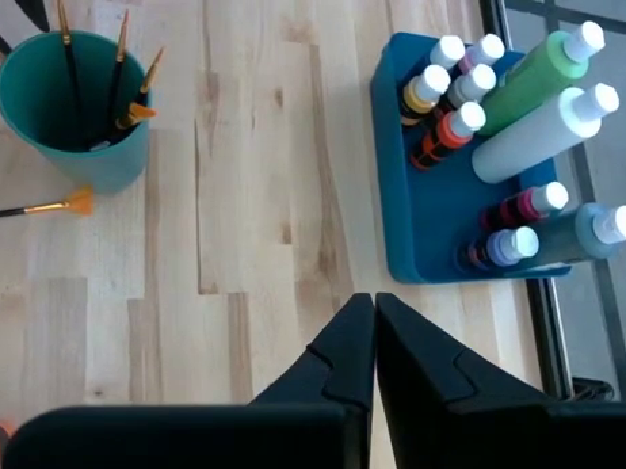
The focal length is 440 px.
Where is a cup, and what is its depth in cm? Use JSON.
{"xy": [34, 83], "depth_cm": 28.9}
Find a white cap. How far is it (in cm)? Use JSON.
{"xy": [615, 224], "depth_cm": 34.7}
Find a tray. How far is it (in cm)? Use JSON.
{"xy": [434, 201], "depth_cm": 49.0}
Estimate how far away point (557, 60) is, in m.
0.402
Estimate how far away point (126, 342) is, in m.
0.362
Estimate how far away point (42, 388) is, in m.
0.336
